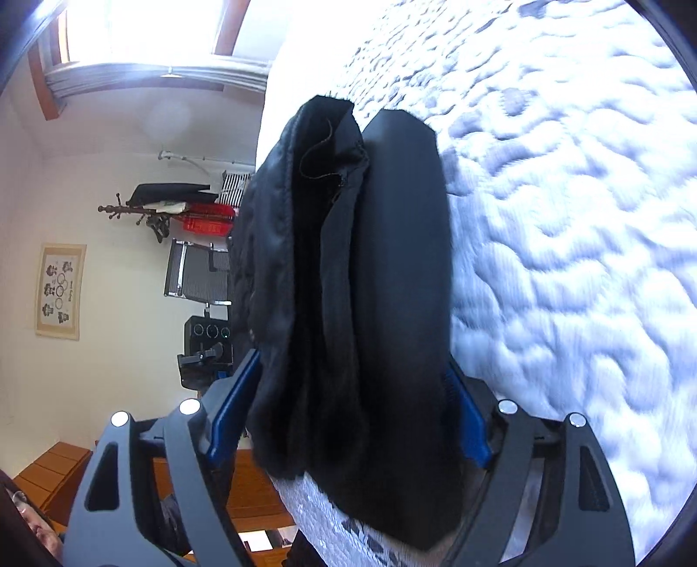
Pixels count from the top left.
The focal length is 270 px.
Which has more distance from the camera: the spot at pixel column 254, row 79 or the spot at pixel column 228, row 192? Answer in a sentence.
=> Between the spot at pixel column 228, row 192 and the spot at pixel column 254, row 79, the more distant from the lens is the spot at pixel column 228, row 192.
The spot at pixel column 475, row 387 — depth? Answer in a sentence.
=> In camera coordinates, the spot at pixel column 475, row 387 has a depth of 0.09 m.
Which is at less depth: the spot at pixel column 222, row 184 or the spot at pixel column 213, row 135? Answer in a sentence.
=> For the spot at pixel column 222, row 184 versus the spot at pixel column 213, row 135, closer to the camera is the spot at pixel column 213, row 135.
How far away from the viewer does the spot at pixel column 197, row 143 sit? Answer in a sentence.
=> From the look of it, the spot at pixel column 197, row 143 is 2.10 m from the camera.
